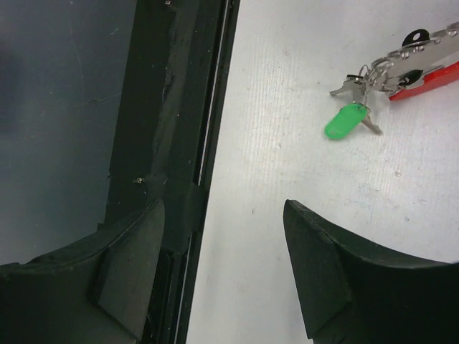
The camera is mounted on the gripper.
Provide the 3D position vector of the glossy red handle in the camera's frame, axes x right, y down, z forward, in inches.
[7.2, -3.2, 9.4]
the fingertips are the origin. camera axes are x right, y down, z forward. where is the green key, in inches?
[5.0, -3.0, 5.0]
